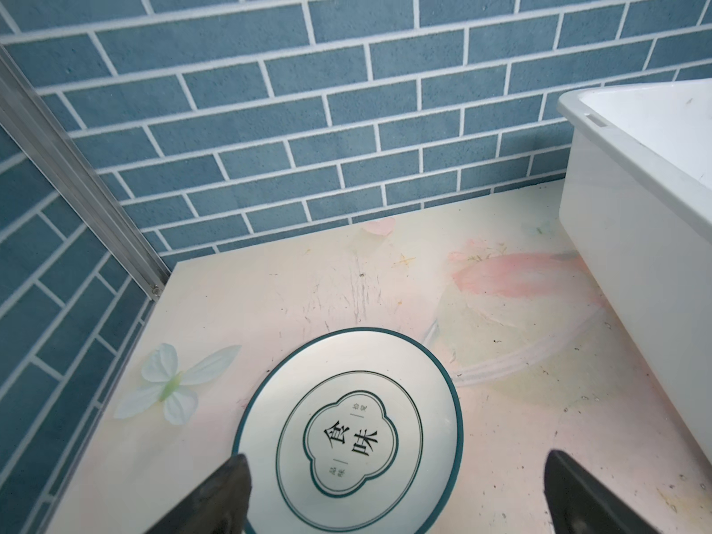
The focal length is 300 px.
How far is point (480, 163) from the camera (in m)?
0.483
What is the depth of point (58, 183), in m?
0.354
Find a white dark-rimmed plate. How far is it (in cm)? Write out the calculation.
Location: (349, 438)
Opposite edges: (237, 431), (462, 430)
Size in pixels = sqrt((462 - 237)^2 + (431 - 430)^2) = 225 px
True size ≈ 18.2 cm
Distance from the camera = focal length * true size / size in pixels = 300 * 18.2 / 225 = 24.3 cm
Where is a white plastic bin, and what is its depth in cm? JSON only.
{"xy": [698, 197], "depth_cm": 17.5}
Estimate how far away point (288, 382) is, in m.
0.282
